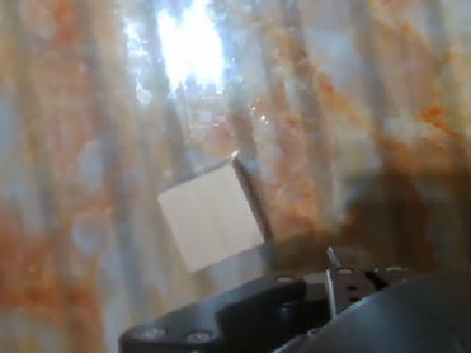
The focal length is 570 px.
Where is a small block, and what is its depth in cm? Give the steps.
Position in the image: (212, 221)
Edges: (195, 179), (228, 257)
Span in the image = sqrt((228 - 195)^2 + (257 - 179)^2) = 85 px
True span ≈ 4.9 cm
Distance = focal length * true span / span in the image = 570 * 4.9 / 85 = 32.9 cm
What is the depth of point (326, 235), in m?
0.381
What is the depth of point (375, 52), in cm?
37.6
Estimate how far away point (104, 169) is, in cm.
38.1
